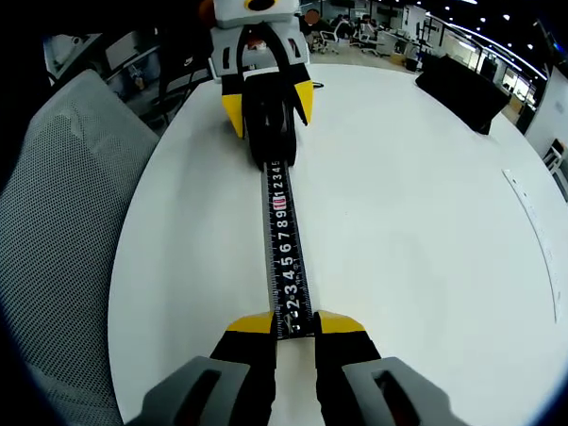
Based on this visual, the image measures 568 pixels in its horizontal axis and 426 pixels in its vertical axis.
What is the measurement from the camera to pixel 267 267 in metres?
0.145

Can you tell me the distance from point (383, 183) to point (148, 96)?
1270mm

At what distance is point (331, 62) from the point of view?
2712 mm

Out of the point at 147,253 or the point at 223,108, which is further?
the point at 223,108

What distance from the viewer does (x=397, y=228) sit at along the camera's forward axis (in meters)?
0.152

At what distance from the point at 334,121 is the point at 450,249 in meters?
0.211

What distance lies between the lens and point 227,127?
26.1cm

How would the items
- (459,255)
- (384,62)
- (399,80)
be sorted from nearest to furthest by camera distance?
(459,255) → (399,80) → (384,62)

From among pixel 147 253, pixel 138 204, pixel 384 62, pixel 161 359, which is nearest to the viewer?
pixel 161 359

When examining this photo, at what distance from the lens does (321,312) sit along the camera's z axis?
10.1 centimetres

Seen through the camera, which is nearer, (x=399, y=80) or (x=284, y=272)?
(x=284, y=272)

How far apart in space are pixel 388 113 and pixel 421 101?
0.490 feet

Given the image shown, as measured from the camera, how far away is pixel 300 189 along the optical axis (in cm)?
18.3

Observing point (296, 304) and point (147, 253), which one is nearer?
point (296, 304)

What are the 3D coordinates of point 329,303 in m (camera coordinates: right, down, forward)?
(0.031, 0.062, 0.126)

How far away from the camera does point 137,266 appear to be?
153 millimetres

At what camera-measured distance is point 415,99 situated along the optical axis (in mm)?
301

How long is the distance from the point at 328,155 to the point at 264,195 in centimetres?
8.7

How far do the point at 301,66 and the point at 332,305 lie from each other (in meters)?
0.221

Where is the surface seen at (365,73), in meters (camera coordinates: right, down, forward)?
(0.203, -0.360, 0.388)

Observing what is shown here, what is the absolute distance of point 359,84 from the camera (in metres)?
0.332

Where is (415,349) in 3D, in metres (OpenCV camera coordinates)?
(0.094, 0.098, 0.096)
